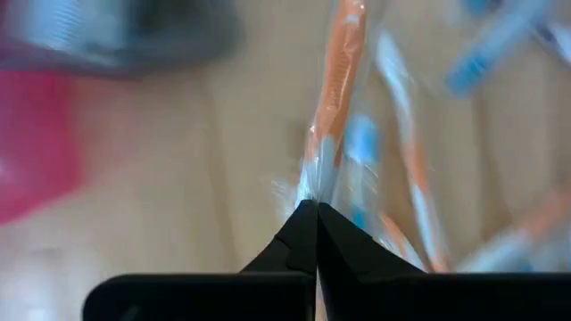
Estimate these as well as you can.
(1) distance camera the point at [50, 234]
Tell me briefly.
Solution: The point at [50, 234] is at a depth of 233 mm.
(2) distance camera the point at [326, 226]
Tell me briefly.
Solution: The point at [326, 226] is at a depth of 84 mm.
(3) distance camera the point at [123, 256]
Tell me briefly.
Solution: The point at [123, 256] is at a depth of 229 mm.
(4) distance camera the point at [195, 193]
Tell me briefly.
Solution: The point at [195, 193] is at a depth of 219 mm.
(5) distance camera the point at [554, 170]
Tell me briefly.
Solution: The point at [554, 170] is at a depth of 194 mm.
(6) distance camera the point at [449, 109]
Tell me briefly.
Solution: The point at [449, 109] is at a depth of 196 mm.
